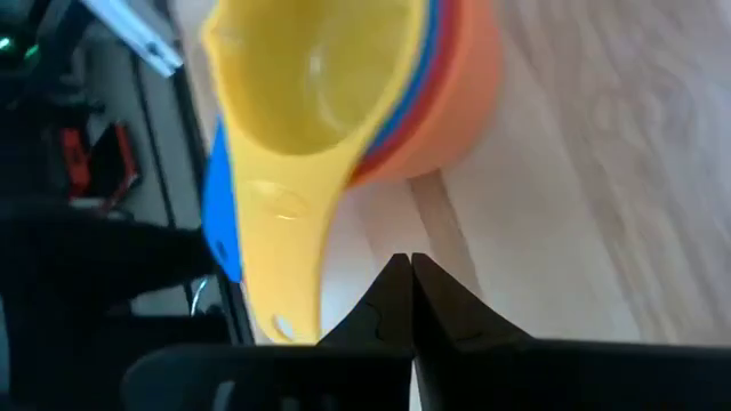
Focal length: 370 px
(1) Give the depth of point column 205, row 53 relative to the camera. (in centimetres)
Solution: Point column 205, row 53 sits about 22.4 centimetres away.
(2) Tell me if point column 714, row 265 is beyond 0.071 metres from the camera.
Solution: yes
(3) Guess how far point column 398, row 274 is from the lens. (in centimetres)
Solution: About 8.9 centimetres from the camera.
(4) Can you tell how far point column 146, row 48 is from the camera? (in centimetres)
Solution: The camera is 23.9 centimetres from point column 146, row 48.
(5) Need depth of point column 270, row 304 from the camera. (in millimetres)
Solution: Maybe 114 millimetres.
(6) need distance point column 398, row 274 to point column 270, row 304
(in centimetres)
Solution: Straight line: 4.8 centimetres.
